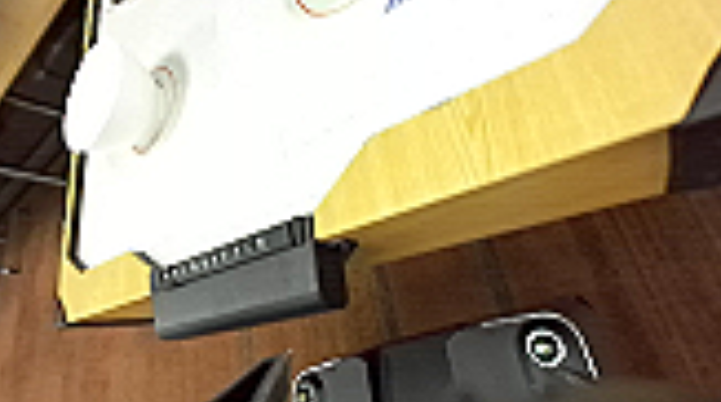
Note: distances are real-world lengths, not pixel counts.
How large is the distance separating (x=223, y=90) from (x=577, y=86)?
0.37 m

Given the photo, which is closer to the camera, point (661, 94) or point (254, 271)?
point (661, 94)

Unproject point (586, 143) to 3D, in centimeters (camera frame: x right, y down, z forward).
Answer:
(11.8, -3.0, 20.9)

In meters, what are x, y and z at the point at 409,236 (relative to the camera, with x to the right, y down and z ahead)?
(0.039, 0.029, 0.325)

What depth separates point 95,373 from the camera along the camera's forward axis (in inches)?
84.74

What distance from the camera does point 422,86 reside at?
29.2cm

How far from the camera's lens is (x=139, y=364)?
189.8cm

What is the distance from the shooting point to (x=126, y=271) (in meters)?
0.46

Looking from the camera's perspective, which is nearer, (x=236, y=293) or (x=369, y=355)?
(x=236, y=293)

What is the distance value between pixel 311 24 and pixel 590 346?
62.0 centimetres

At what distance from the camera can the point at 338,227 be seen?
0.30m

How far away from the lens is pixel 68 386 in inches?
91.18

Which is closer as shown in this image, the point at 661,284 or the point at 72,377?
the point at 661,284

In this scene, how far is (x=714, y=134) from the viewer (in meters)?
0.20

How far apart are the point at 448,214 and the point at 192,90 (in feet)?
1.24

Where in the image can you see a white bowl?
[112, 94]

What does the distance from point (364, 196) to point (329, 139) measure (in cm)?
7.2

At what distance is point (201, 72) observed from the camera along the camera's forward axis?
1.611 ft
